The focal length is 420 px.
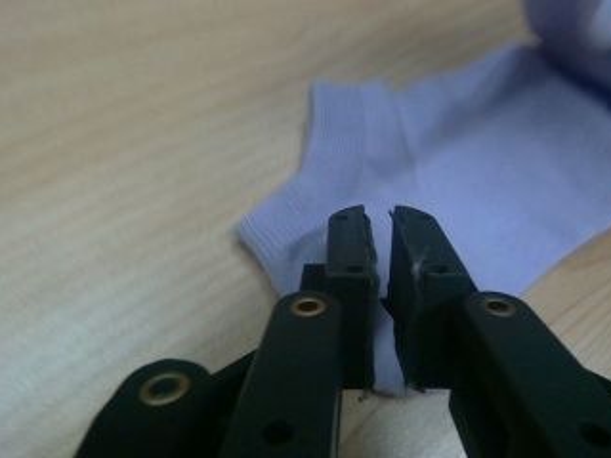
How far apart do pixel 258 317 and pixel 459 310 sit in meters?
0.06

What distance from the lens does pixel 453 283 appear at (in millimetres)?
68

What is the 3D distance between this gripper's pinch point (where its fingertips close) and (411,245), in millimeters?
34

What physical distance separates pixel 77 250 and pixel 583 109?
6.87 inches

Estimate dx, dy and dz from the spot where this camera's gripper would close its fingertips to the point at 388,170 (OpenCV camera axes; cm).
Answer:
(0.5, -2.4, 0.5)

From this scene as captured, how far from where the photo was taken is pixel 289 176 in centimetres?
13.2

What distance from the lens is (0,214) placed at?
0.12 m

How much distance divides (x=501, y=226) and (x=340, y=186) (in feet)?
0.16

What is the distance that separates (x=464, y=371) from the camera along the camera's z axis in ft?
0.20

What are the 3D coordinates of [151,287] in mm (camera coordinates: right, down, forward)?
(-40, 15, 111)

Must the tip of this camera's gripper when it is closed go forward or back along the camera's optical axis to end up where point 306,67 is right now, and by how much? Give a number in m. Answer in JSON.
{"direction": "forward", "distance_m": 0.044}

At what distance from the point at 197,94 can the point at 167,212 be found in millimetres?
47

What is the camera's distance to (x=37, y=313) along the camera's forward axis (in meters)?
0.11

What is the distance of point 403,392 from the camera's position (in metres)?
0.10

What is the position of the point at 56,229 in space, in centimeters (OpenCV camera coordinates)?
(-6.7, 0.0, 11.7)

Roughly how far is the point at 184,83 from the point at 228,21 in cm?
3.7

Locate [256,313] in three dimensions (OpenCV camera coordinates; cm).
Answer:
(-1.2, 2.2, 11.0)

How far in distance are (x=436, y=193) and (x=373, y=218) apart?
2.2 cm

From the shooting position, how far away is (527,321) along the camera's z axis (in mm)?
58

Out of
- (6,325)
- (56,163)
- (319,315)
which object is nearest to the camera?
(319,315)

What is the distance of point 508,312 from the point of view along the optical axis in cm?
6.1

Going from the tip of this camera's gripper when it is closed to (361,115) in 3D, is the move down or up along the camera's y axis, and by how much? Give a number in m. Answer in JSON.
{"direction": "up", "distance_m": 0.043}

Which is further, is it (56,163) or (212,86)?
(212,86)

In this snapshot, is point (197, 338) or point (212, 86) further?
point (212, 86)

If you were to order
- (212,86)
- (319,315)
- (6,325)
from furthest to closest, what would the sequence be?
(212,86) > (6,325) > (319,315)

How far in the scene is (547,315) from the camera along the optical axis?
116mm
